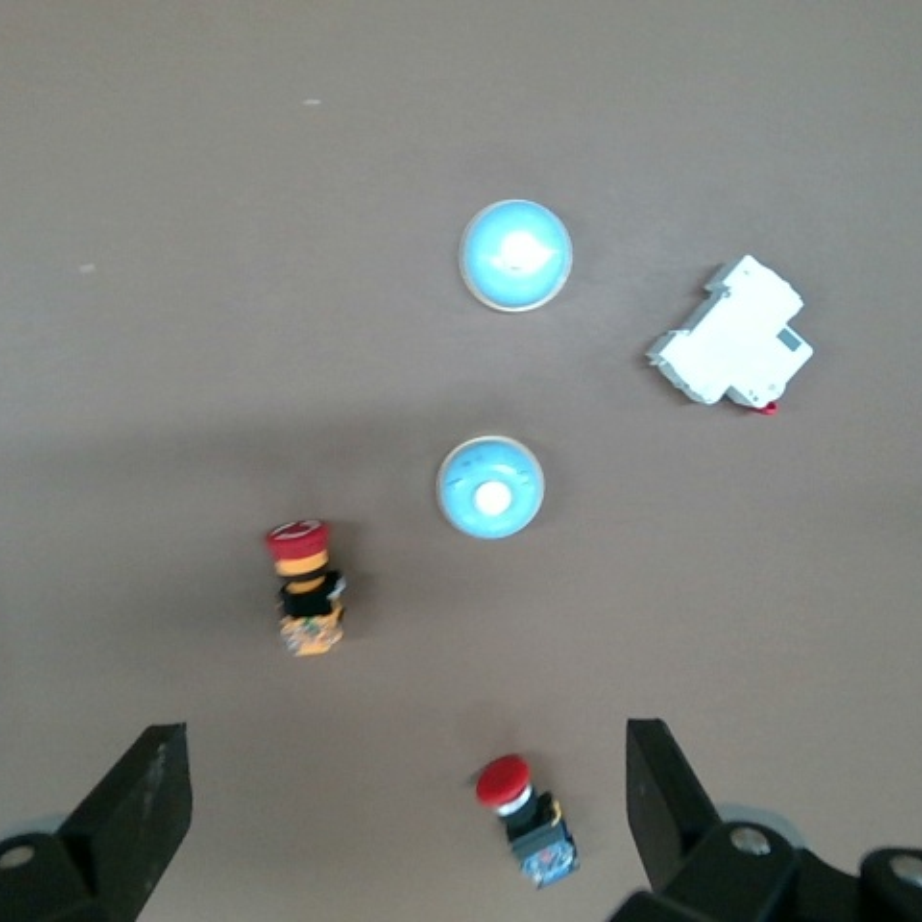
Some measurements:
Please state the horizontal and vertical adjustment that aligns the gripper's axis with the white breaker at 732,337. (in centimetres) Digits only. Positive means right and down.
Answer:
[+16.8, -10.1]
Give the lateral move that would center the gripper on the red-capped switch at 308,588. (in centimetres) Digits only. Count right as positive.
Answer:
-7.6
